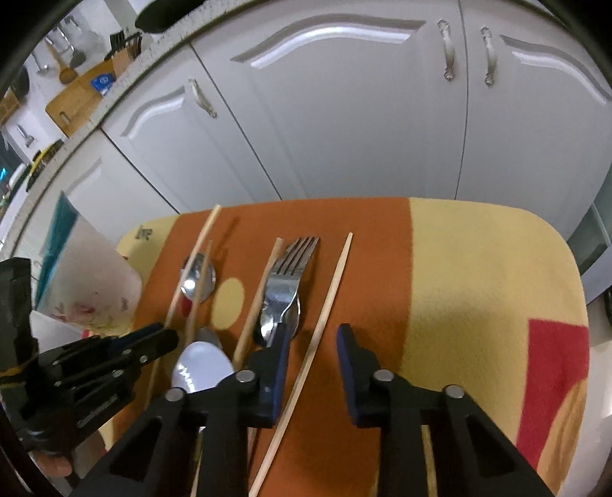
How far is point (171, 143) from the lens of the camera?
475 millimetres

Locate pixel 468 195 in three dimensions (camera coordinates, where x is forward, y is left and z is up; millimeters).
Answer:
(424, -363, 172)

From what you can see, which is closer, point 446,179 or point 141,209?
point 446,179

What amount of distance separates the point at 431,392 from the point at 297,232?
0.147 m

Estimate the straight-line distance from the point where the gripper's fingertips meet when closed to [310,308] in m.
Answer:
0.025

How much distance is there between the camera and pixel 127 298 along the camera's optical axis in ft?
0.655

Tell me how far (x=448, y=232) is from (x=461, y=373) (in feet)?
0.310

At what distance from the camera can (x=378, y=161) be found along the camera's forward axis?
429 millimetres

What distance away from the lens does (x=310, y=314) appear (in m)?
0.149

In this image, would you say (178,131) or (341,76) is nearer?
(341,76)

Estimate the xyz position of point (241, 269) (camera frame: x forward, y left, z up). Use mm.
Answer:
(185, 54, 2)

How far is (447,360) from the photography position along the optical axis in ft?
0.356

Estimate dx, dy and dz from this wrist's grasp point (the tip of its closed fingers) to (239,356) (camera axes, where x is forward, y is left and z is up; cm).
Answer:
(0.9, 4.5, -1.7)

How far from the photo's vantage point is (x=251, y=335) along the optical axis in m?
0.146

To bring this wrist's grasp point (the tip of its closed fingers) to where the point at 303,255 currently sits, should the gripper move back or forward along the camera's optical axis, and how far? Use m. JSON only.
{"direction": "forward", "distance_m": 0.030}

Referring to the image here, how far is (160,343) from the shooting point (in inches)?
5.78

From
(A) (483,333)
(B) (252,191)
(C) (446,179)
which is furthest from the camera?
(B) (252,191)

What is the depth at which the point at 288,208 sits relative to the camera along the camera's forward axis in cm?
20.0

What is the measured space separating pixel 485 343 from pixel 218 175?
658 millimetres

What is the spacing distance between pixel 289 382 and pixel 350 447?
5.4 cm

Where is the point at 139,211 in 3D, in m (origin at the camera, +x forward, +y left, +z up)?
(0.626, 0.566, 0.203)

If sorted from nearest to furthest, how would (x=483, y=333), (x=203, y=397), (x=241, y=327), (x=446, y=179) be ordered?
(x=203, y=397) < (x=483, y=333) < (x=241, y=327) < (x=446, y=179)

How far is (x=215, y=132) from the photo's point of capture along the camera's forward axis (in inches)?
17.07

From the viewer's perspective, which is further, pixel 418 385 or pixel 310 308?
pixel 310 308

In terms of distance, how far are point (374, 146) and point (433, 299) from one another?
38.1cm

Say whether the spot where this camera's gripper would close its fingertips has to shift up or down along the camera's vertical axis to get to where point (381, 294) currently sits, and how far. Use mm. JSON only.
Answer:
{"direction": "up", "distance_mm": 22}

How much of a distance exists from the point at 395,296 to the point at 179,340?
170 mm
